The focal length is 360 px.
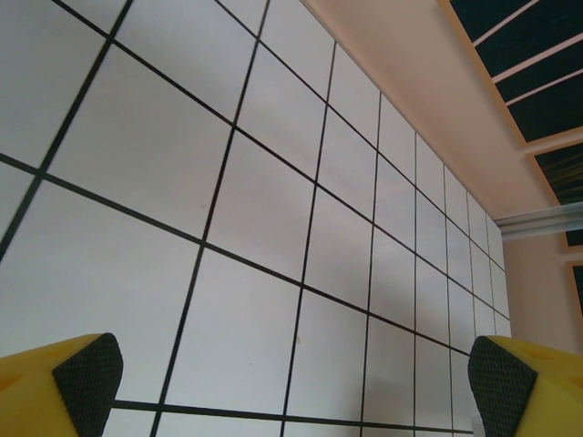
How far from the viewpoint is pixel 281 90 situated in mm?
335

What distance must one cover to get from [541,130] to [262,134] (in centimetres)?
49.7

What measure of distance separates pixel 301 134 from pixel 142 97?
15.4 cm

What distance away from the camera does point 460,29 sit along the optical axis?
0.434 metres

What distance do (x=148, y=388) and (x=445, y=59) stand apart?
50.2 centimetres

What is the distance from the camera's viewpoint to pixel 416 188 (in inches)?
20.07

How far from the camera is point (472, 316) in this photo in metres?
0.568

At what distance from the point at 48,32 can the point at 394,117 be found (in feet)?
1.364

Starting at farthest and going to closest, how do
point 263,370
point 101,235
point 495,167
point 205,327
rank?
point 495,167
point 263,370
point 205,327
point 101,235

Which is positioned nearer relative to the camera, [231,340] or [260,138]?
[231,340]

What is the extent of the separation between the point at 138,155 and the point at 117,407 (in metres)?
0.143

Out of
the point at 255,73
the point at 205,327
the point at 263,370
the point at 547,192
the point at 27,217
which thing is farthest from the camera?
the point at 547,192

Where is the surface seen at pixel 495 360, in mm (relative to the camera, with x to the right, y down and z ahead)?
(48, 33, 83)

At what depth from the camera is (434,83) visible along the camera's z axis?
1.679 ft

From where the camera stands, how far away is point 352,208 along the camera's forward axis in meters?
0.380

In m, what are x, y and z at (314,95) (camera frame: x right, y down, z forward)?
(0.026, -0.130, 0.372)

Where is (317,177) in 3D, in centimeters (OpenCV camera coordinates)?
(2.7, -4.2, 34.9)

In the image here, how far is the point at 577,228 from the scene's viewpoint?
737mm

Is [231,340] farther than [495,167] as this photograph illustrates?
No

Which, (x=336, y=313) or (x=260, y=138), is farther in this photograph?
(x=336, y=313)

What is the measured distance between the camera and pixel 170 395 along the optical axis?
207mm

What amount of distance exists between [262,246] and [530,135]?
529mm

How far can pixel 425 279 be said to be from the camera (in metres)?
0.474
